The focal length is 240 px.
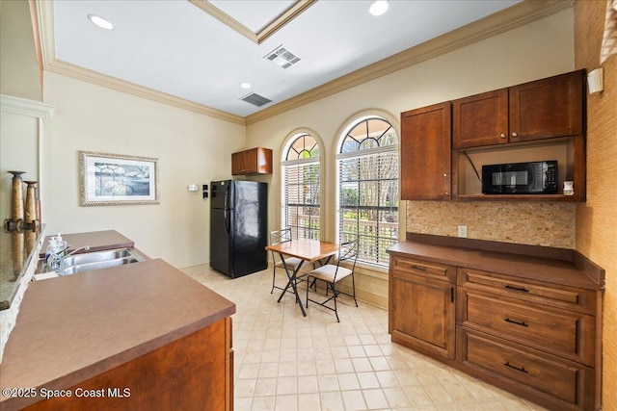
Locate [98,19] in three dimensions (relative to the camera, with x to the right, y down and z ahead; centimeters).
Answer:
(-199, -177, 227)

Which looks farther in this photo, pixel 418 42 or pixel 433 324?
pixel 418 42

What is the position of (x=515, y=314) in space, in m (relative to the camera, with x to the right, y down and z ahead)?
(1.45, 0.76, 1.67)

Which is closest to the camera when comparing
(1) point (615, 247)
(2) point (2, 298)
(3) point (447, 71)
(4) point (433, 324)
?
(2) point (2, 298)

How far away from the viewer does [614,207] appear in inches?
53.6

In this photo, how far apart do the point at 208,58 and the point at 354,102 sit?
6.29 feet

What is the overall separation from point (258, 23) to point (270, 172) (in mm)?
2421

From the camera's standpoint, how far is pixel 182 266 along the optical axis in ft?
13.7

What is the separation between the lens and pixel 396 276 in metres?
2.24

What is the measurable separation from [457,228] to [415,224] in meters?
0.42

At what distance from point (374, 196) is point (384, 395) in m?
2.13

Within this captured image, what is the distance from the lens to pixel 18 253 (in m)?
1.07

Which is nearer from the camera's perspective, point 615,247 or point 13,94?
point 615,247

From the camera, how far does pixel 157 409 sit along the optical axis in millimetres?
844

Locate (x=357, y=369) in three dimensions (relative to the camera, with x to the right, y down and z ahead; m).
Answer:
(0.40, 1.36, 1.98)

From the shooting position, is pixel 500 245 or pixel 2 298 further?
pixel 500 245

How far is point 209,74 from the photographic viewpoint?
3262mm

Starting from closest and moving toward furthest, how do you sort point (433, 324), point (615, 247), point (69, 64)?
point (615, 247) → point (433, 324) → point (69, 64)

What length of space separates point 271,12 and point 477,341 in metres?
3.31

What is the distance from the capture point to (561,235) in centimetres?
196

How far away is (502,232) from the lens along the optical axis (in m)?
2.19

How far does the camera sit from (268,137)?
14.9 ft

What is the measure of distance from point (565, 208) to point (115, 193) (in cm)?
513
